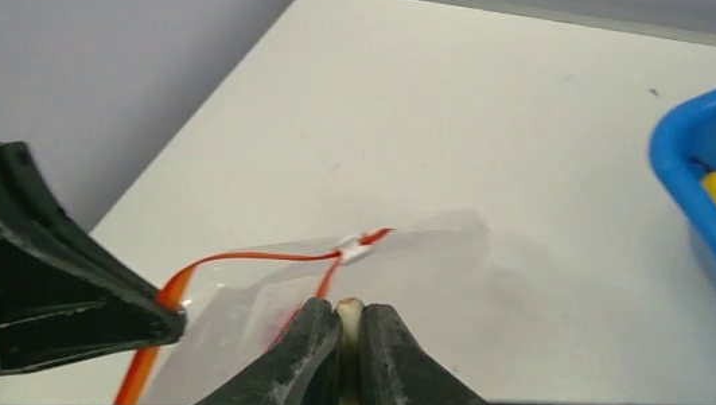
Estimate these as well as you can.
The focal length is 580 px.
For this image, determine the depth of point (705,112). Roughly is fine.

Maybe 377 mm.

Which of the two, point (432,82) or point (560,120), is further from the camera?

My answer is point (432,82).

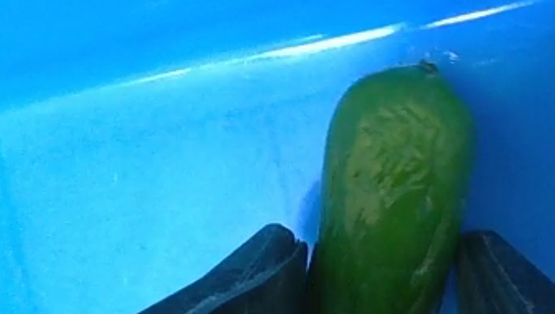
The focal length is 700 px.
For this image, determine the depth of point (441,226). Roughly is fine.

Maybe 123 mm.

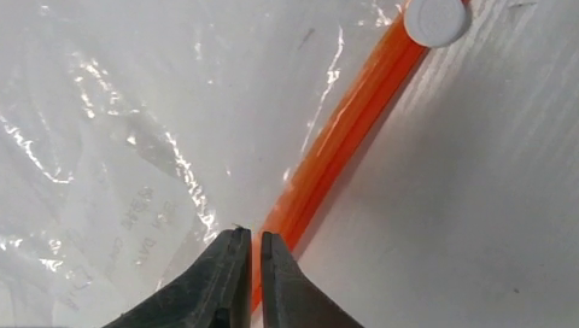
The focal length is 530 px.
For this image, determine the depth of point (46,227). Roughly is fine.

Maybe 256 mm.

